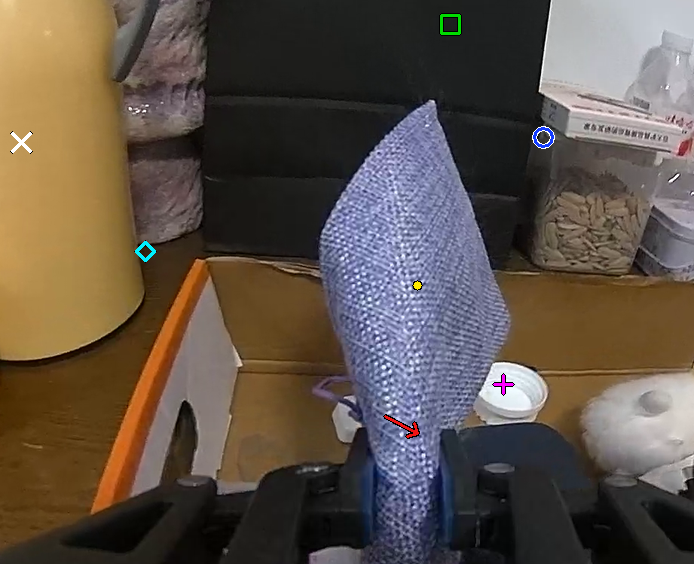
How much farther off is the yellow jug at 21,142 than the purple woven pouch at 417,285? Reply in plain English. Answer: Measured from the camera, the yellow jug at 21,142 sits behind the purple woven pouch at 417,285 by 123 millimeters.
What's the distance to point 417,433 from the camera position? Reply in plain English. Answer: The distance from the camera to point 417,433 is 125 millimeters.
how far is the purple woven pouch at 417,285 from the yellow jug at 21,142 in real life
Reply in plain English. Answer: In the real scene, the yellow jug at 21,142 and the purple woven pouch at 417,285 are separated by 243 millimeters, point to point.
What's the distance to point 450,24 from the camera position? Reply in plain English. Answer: The camera is separated from point 450,24 by 374 millimeters.
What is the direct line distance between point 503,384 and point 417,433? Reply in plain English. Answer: A string stretched from point 503,384 to point 417,433 would measure 176 millimeters.
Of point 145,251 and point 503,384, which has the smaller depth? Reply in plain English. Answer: Checking point 145,251 against point 503,384, the one with less depth is point 503,384.
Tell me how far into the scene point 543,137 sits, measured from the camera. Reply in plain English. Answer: The camera's distance to point 543,137 comes out to 416 millimeters.
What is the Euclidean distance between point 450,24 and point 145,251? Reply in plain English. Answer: The real-world distance between point 450,24 and point 145,251 is approximately 301 millimeters.
